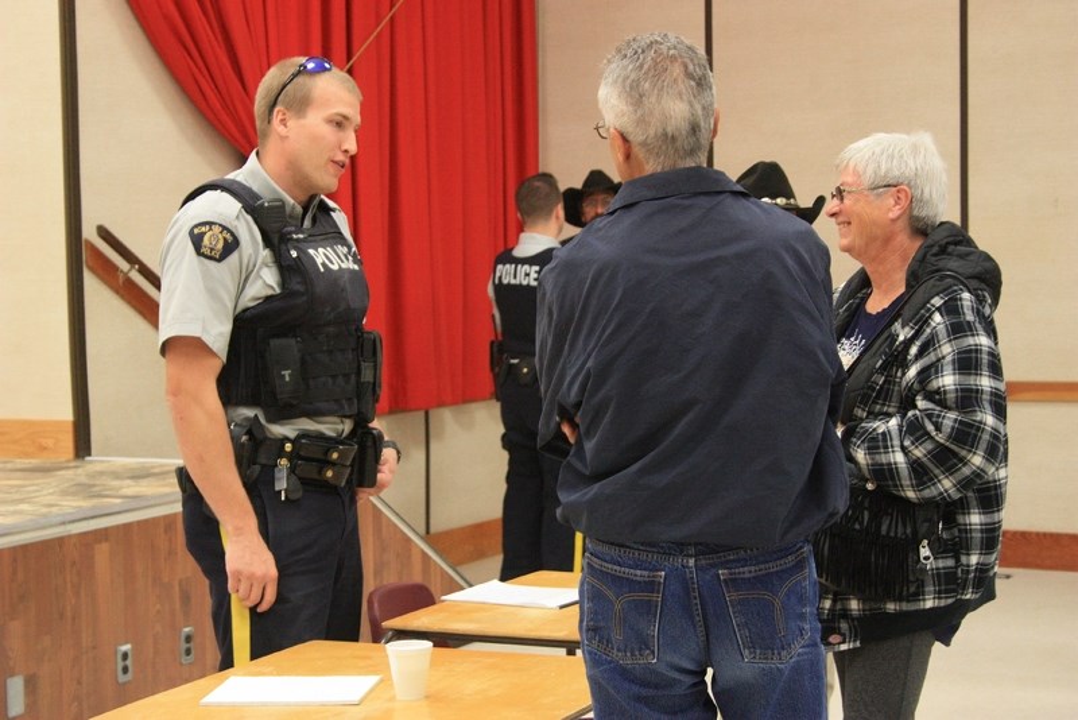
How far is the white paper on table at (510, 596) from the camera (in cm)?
298.6
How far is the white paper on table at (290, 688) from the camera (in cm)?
209.2
